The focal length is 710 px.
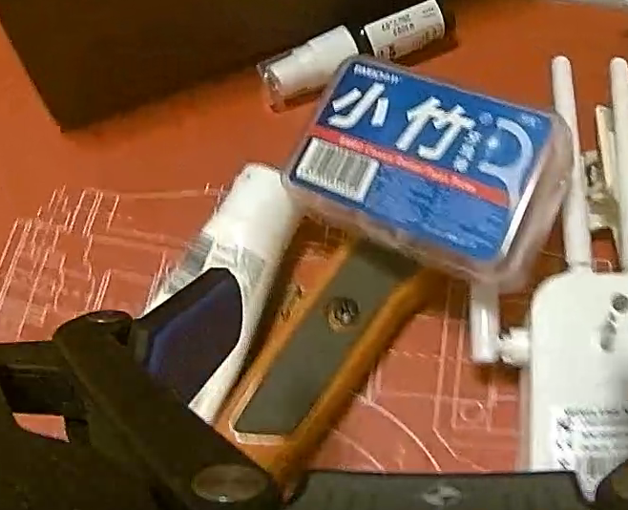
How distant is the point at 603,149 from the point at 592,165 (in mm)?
11

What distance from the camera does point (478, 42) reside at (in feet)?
1.015

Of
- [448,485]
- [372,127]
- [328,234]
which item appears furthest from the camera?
[328,234]

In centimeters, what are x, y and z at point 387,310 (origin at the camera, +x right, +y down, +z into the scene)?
(2.4, 1.9, 23.8)

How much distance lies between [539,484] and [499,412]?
0.180 m

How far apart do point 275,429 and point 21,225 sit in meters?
0.139

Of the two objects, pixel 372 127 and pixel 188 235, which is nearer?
pixel 372 127

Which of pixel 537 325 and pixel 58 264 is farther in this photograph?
pixel 58 264

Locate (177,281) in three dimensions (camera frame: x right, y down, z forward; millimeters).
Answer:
(-48, 10, 247)

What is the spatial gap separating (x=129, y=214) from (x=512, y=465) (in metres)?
0.172

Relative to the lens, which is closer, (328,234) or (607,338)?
(607,338)

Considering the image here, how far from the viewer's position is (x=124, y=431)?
8.0cm

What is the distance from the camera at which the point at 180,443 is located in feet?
0.251

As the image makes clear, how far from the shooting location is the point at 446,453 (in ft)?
0.761

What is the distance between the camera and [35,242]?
278mm

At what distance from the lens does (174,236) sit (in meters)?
0.276

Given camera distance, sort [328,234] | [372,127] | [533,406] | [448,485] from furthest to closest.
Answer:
[328,234] > [372,127] > [533,406] > [448,485]

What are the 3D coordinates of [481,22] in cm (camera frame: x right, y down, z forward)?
(7.8, -10.8, 31.5)

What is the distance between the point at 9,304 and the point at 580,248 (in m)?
0.214

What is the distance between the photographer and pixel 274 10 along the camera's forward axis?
283 millimetres

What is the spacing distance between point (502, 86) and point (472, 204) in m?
0.118

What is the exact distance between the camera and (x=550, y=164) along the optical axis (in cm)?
20.1

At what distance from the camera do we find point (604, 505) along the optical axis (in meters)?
0.062
